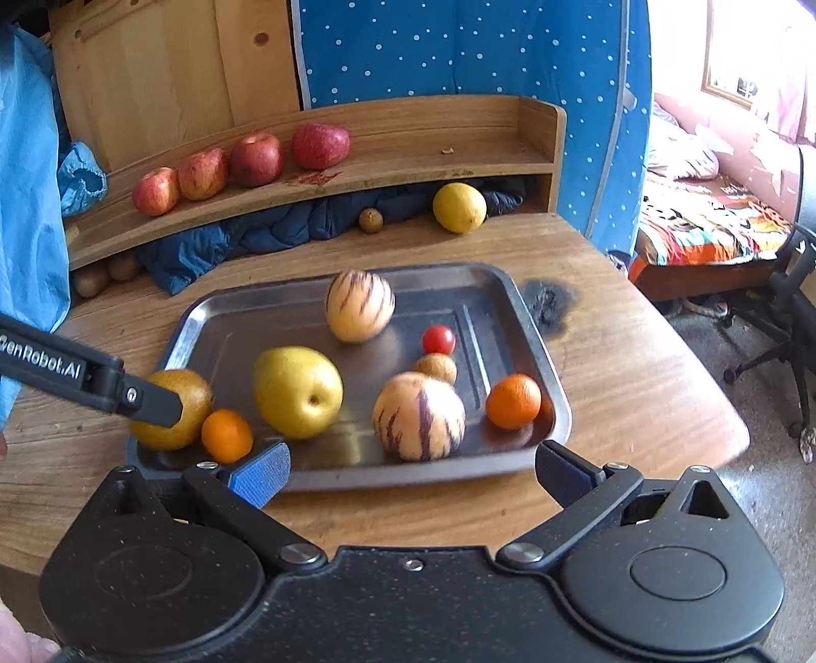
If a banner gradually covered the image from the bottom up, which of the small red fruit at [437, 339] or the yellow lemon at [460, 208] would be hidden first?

the small red fruit

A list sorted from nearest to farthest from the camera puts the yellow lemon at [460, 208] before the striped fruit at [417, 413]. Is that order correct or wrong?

wrong

